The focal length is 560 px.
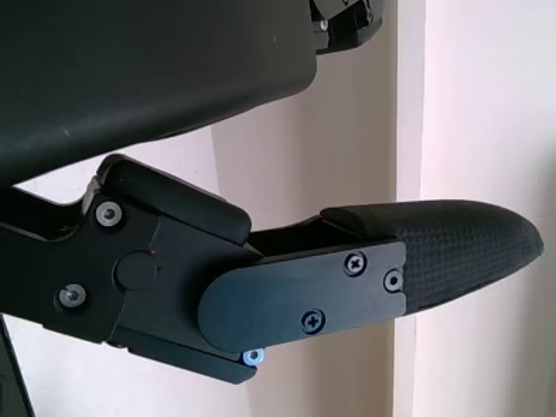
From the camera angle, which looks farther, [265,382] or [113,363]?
[265,382]

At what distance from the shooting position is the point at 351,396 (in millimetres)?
860

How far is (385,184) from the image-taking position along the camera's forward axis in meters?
0.68

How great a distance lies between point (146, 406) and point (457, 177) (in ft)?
1.72

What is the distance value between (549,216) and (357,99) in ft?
1.23

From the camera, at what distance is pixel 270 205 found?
701mm

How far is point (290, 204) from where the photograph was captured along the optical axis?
70.0 centimetres

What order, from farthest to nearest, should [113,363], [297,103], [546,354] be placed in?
1. [546,354]
2. [297,103]
3. [113,363]

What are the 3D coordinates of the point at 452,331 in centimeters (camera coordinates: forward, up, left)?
(90.9, -20.0, -28.2)

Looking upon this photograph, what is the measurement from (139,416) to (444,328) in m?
0.60

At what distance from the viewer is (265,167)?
2.221 feet

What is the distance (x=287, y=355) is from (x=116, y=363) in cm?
45.3

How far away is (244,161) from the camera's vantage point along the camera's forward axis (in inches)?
26.47

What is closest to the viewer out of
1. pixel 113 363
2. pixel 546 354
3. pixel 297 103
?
pixel 113 363

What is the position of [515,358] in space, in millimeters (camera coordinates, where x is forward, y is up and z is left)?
(943, -252, -400)

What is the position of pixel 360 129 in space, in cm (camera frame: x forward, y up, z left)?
(65.2, 9.3, -9.6)

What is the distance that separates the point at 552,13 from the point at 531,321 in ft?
1.59

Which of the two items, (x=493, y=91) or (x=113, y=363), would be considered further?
(x=493, y=91)

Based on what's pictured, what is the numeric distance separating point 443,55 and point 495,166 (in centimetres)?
17.8

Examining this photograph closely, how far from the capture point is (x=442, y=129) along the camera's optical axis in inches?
29.18

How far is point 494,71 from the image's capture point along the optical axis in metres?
0.70

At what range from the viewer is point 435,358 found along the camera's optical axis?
3.068 ft

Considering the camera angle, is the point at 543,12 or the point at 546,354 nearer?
the point at 543,12
